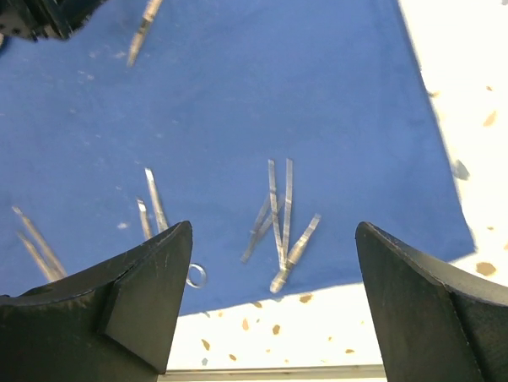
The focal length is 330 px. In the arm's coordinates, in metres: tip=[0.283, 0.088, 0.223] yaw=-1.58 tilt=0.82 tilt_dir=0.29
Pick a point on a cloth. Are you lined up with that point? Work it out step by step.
Cloth: at (250, 74)
Going straight down, the gripper lands at: (335, 188)
Error right in the picture ≈ -0.092 m
Error up in the picture ≈ 0.120 m
Picture right, in the arm's axes = (cos(yaw), sin(yaw)) = (cos(-1.58), sin(-1.58)) = (-0.009, -1.000)
Picture up, in the arm's axes = (-sin(yaw), cos(yaw)) = (1.000, -0.009)
Move = error right × picture right + error up × picture up = -0.092 × (-0.009, -1.000) + 0.120 × (1.000, -0.009) = (0.121, 0.091) m
Target = tip + move = (0.283, 0.088) + (0.121, 0.091) = (0.404, 0.179) m
Length of the move = √(0.121² + 0.091²) = 0.151 m
Lined up (within 0.02 m)? 0.151 ≥ 0.02, so no
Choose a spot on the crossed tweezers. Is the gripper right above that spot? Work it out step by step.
Crossed tweezers: at (288, 257)
Going straight down, the gripper lands at: (335, 188)
Error right in the picture ≈ -0.050 m
Error up in the picture ≈ -0.078 m
Picture right, in the arm's axes = (cos(yaw), sin(yaw)) = (cos(-1.58), sin(-1.58)) = (-0.009, -1.000)
Picture up, in the arm's axes = (-sin(yaw), cos(yaw)) = (1.000, -0.009)
Move = error right × picture right + error up × picture up = -0.050 × (-0.009, -1.000) + (-0.078) × (1.000, -0.009) = (-0.078, 0.051) m
Target = tip + move = (0.283, 0.088) + (-0.078, 0.051) = (0.205, 0.139) m
Length of the move = √((-0.078)² + 0.051²) = 0.093 m
Lined up (within 0.02 m)? 0.093 ≥ 0.02, so no
